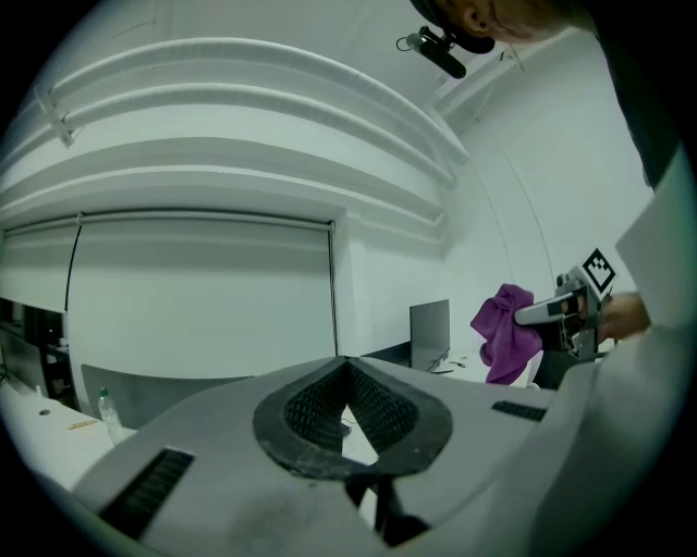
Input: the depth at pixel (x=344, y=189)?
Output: 95.1 centimeters
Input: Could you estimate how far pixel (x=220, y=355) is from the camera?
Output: 63.7 centimeters
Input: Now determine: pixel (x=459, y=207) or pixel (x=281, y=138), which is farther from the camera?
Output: pixel (x=459, y=207)
